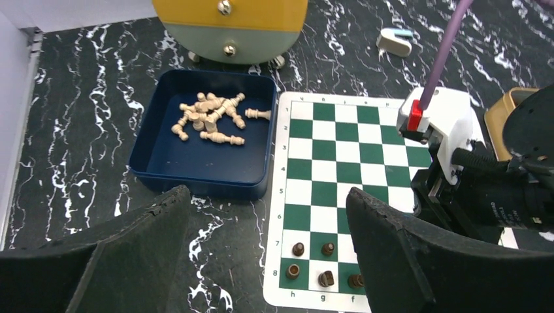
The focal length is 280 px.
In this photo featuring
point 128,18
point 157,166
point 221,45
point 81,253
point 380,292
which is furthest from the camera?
point 128,18

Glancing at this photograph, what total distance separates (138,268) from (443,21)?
718mm

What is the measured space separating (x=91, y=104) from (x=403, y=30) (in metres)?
0.58

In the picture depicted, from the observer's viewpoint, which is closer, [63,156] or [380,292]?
[380,292]

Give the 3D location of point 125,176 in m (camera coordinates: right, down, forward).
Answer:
(-0.218, 0.025, 0.419)

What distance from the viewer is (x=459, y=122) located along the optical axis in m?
0.22

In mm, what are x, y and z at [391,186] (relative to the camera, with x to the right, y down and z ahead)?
(174, 39, 412)

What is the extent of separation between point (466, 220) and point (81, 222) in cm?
45.6

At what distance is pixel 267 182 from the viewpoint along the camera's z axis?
0.40 metres

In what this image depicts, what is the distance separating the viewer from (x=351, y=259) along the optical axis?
1.196 ft

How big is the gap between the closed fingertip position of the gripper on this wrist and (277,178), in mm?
268

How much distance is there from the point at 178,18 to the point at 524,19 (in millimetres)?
700

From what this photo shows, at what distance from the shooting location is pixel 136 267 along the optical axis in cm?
9.0

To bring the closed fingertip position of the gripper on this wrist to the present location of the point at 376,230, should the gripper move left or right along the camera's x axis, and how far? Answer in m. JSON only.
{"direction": "right", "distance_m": 0.042}

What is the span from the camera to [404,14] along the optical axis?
596 millimetres

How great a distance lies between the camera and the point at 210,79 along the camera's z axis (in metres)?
0.45

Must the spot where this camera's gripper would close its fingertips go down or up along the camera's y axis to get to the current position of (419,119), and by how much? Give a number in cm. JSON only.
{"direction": "up", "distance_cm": 4.9}

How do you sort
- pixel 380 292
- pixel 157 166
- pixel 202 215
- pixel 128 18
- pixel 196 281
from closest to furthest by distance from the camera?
pixel 380 292
pixel 196 281
pixel 202 215
pixel 157 166
pixel 128 18

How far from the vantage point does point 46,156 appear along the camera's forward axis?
433 millimetres

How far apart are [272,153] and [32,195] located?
1.162ft

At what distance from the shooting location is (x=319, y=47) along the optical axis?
0.55 m

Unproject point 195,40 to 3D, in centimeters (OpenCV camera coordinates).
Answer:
(-12.5, -19.5, 45.9)

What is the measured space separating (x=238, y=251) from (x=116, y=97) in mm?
342

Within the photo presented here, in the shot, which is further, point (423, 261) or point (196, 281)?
point (196, 281)

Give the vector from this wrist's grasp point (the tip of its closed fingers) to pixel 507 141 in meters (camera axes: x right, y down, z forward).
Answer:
(0.143, -0.028, 0.018)

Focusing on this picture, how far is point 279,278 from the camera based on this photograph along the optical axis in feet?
1.16

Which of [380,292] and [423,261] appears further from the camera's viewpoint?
[380,292]
